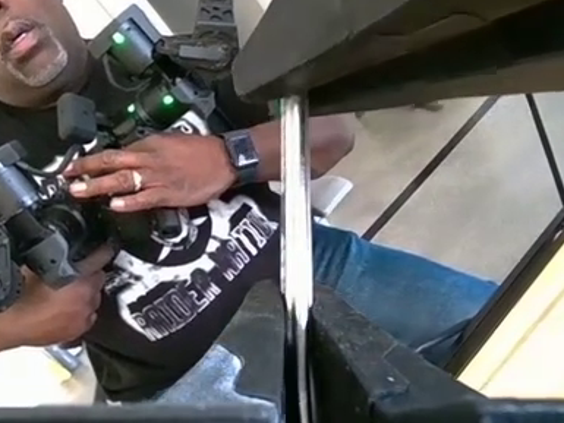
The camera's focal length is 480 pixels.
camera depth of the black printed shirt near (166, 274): 71.1 cm
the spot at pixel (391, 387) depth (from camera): 6.1 cm
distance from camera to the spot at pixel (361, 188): 233.1 cm
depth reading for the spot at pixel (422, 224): 179.5 cm
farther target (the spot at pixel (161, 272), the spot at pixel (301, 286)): The spot at pixel (161, 272)
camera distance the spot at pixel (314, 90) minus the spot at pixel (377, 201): -202.5 cm
